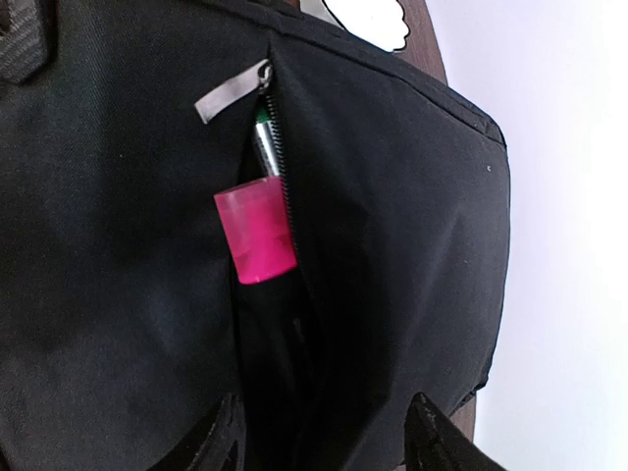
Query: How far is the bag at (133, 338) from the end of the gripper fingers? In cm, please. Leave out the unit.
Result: 7.2
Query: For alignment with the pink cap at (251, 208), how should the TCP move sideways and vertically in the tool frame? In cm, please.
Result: left 2.6, up 4.8
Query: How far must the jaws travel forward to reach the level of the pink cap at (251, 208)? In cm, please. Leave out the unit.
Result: 5.0
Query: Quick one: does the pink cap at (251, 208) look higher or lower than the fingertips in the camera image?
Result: higher
